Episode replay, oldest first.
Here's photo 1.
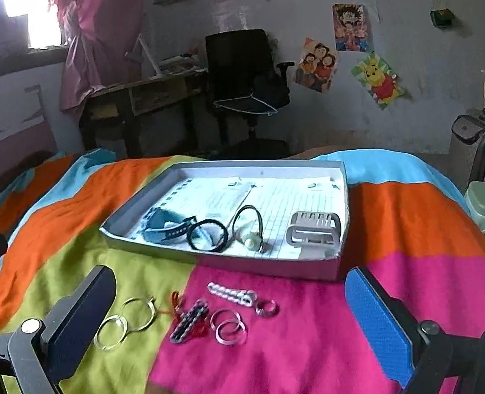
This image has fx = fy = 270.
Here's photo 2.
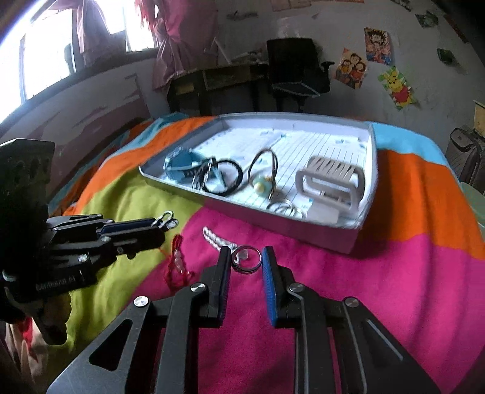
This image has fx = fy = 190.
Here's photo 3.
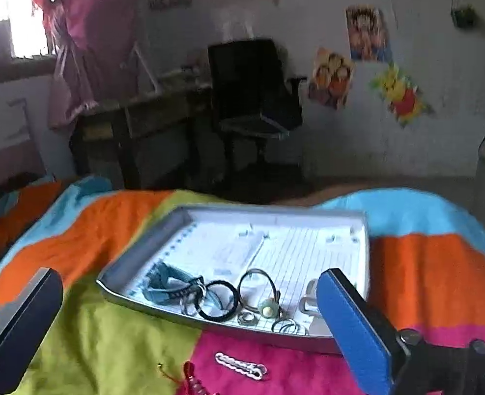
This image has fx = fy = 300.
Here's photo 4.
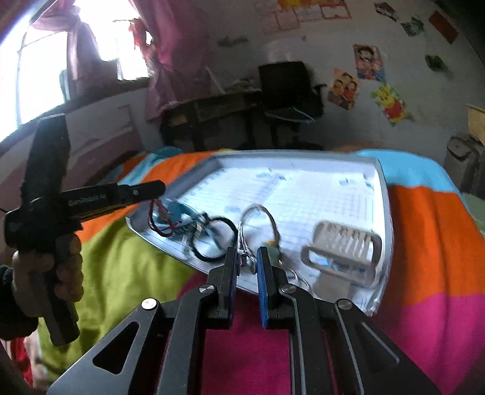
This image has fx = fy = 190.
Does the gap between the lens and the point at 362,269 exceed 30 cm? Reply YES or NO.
NO
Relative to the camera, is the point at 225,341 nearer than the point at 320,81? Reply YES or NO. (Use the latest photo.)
YES
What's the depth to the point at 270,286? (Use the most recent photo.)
7.8 cm
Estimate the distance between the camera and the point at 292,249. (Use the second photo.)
15.7 cm
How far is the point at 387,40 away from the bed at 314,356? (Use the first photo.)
209.4 cm
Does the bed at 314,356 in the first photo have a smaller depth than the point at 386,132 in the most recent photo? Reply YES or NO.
YES
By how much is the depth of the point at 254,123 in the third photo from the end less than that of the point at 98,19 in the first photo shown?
78.2 cm
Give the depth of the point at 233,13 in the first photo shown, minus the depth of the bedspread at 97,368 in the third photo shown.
149.8 cm
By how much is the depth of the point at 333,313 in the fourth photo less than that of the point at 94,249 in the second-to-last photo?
45.2 cm
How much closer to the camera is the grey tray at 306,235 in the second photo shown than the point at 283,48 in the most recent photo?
120.8 cm
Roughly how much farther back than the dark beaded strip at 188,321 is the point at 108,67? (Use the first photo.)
104.1 cm
